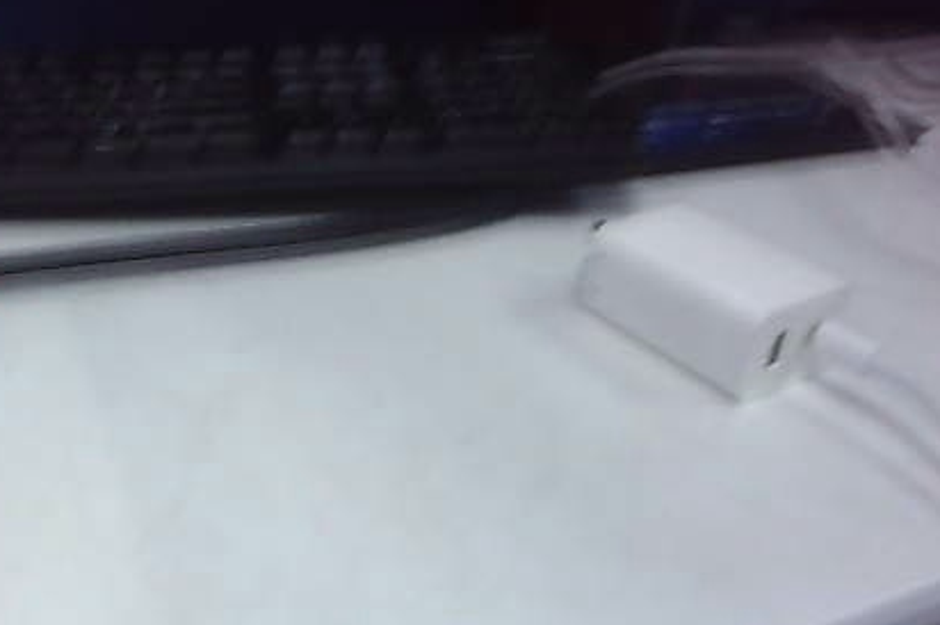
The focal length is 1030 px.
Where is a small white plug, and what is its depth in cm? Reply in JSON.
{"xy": [690, 309], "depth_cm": 31.1}
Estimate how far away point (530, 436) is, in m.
0.285
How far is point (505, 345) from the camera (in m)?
0.328
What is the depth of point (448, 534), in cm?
24.8
